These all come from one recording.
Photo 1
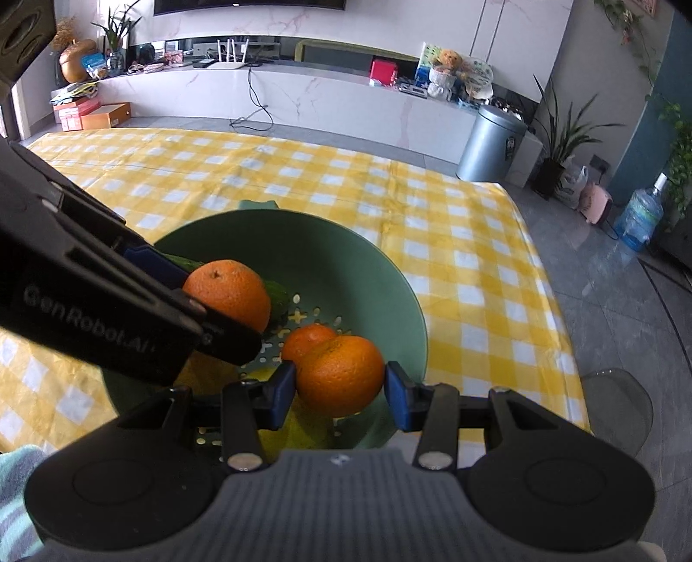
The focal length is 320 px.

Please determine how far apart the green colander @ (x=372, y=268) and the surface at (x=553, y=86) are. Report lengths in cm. 199.5cm.
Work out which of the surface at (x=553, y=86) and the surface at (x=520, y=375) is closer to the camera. The surface at (x=520, y=375).
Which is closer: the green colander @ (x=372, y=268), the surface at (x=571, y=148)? The green colander @ (x=372, y=268).
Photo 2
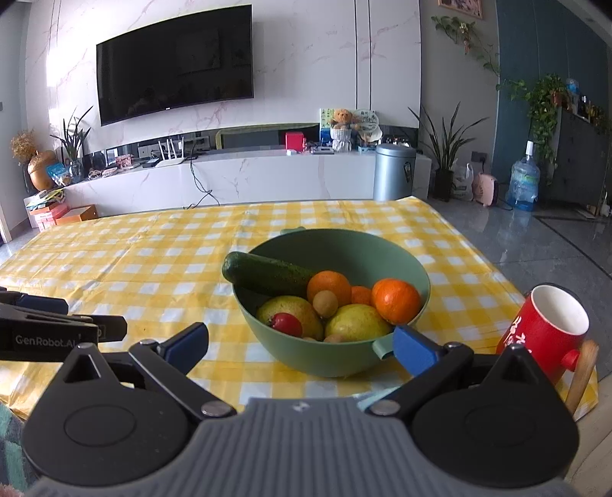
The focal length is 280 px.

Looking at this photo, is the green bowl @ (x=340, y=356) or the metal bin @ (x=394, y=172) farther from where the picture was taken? The metal bin.
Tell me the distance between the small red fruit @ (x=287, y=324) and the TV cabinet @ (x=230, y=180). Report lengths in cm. 169.9cm.
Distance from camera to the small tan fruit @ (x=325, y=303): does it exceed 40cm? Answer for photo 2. No.
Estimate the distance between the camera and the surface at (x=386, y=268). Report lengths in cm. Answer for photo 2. 33.9cm.
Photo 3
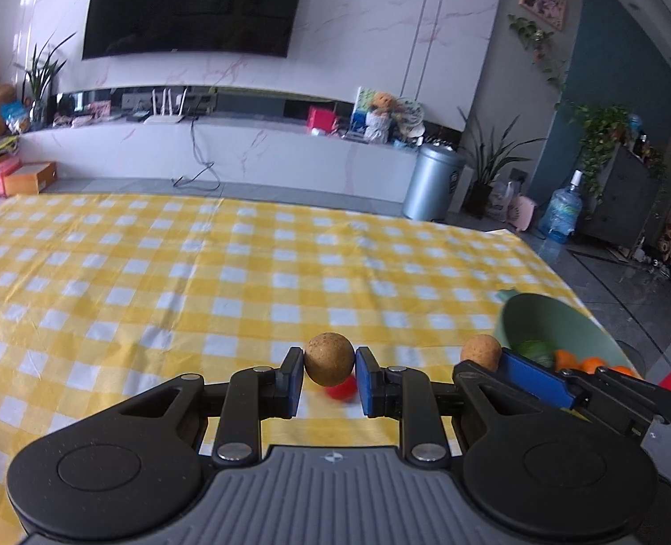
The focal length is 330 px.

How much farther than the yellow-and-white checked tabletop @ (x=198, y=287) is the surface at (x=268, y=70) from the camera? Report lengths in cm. 120.1cm.
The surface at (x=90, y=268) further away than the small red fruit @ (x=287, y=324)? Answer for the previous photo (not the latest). Yes.
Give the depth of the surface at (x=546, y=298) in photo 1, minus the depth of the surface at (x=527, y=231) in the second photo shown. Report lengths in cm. -114.8cm.
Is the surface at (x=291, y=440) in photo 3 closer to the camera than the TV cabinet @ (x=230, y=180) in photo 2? Yes.
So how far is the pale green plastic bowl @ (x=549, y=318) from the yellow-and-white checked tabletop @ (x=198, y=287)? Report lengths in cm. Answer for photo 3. 41.3cm.
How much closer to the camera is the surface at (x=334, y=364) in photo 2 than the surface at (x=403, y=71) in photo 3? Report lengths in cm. 143.8cm.
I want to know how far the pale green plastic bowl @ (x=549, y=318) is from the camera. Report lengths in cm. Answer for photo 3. 33.7cm.
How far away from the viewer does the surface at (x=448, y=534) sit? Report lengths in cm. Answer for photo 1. 3.7cm.
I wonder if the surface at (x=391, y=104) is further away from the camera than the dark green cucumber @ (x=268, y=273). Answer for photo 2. Yes.
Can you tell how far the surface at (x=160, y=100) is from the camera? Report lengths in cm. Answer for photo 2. 159.6cm.
